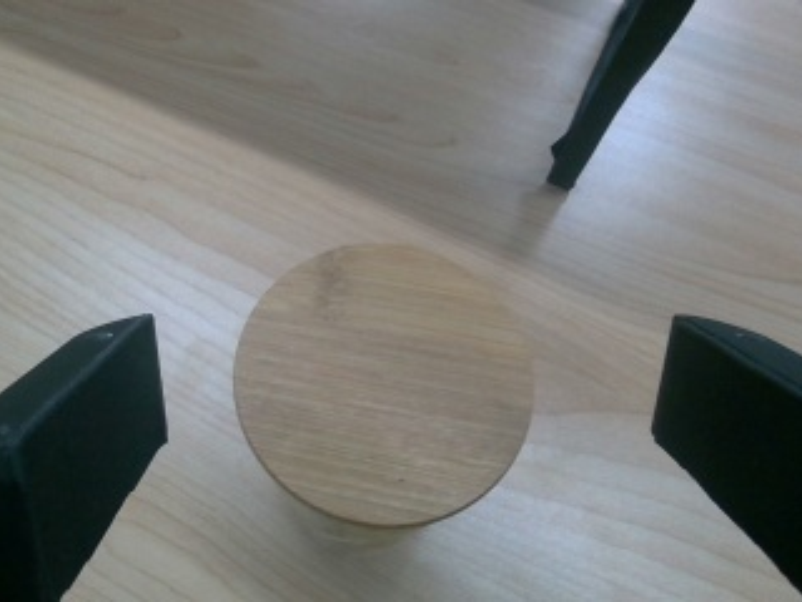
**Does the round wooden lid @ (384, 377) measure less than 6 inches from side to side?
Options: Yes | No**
Yes

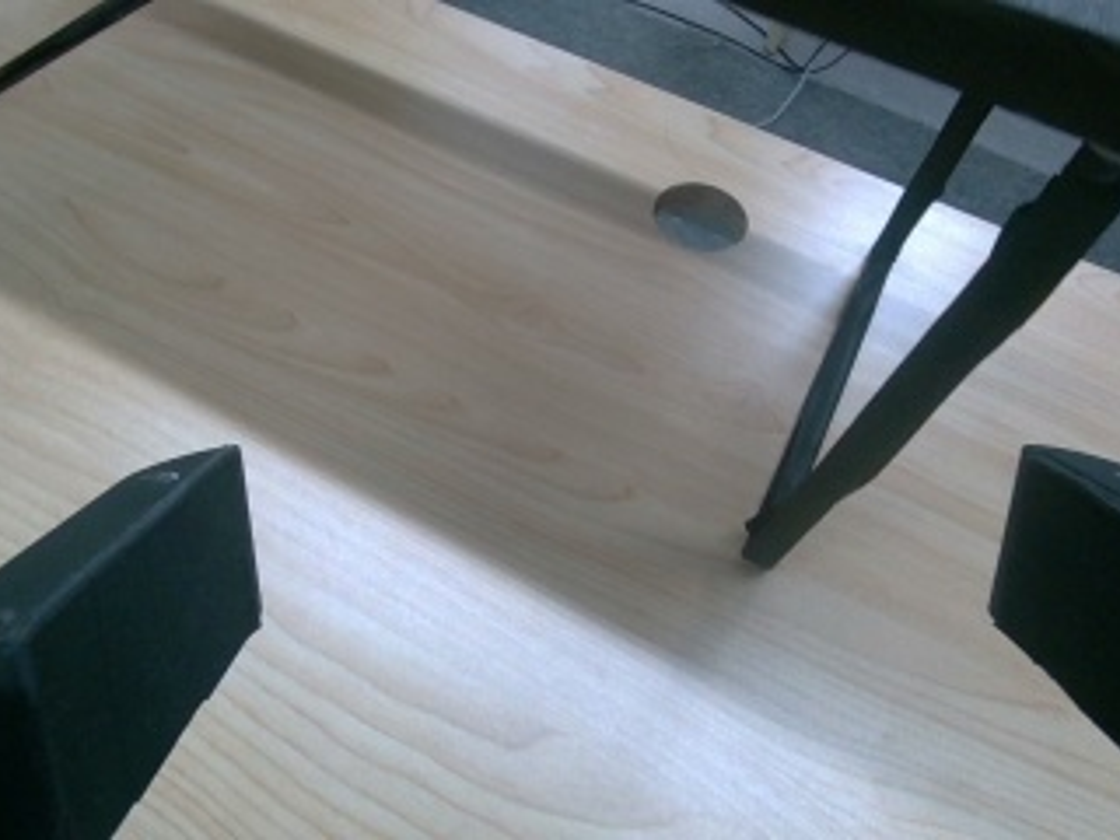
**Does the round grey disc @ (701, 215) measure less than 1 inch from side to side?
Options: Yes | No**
No

